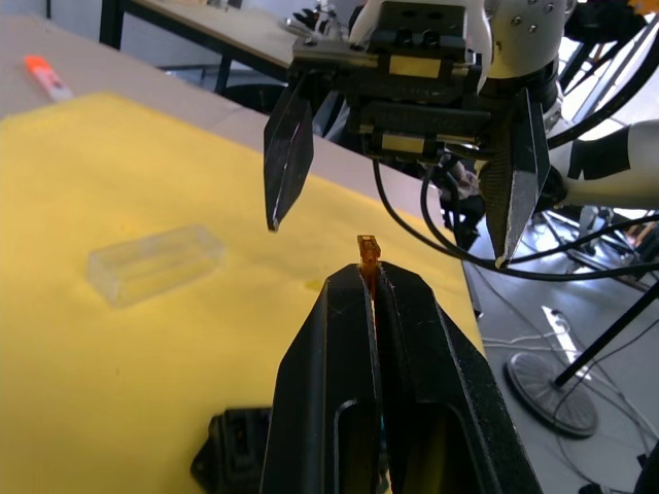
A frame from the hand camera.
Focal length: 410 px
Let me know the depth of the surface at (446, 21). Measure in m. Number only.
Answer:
0.152
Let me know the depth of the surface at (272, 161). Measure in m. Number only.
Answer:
0.144
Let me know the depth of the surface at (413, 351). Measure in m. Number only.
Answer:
0.064
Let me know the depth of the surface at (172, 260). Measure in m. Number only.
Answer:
0.314
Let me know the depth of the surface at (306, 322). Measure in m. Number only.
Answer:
0.074
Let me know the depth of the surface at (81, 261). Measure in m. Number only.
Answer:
0.282
